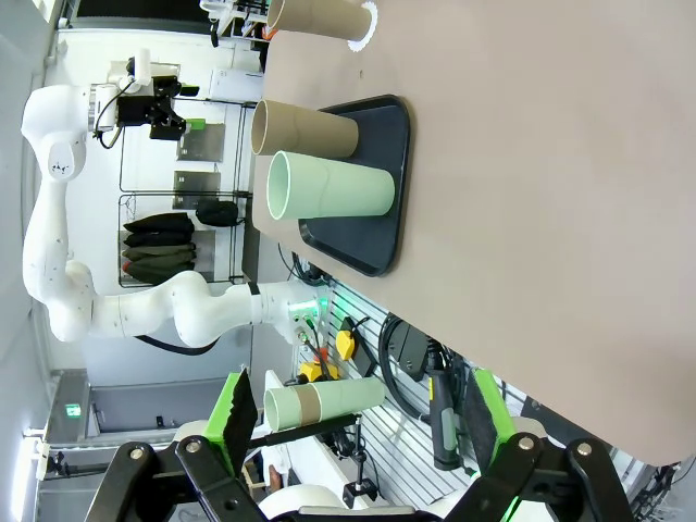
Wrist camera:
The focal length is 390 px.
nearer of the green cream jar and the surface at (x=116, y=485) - No green cream jar in view
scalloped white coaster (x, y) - (x=372, y=29)
